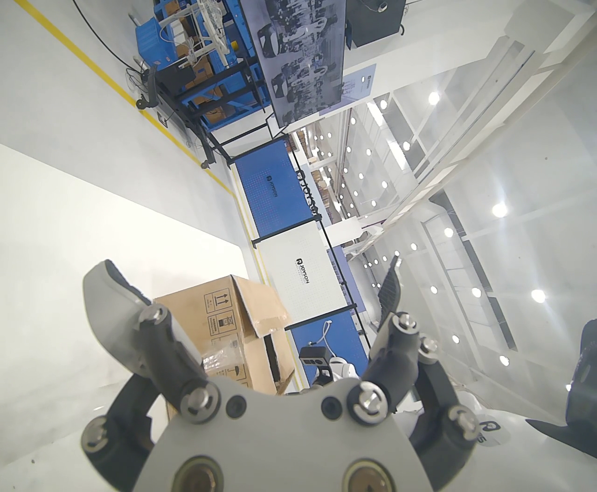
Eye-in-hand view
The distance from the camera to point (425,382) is 8 cm.
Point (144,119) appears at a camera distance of 179 cm.
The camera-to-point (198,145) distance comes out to 279 cm.
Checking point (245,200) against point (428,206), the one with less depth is point (245,200).
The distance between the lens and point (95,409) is 24 cm.
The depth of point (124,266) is 37 cm.
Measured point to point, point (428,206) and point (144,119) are 606 cm apart.
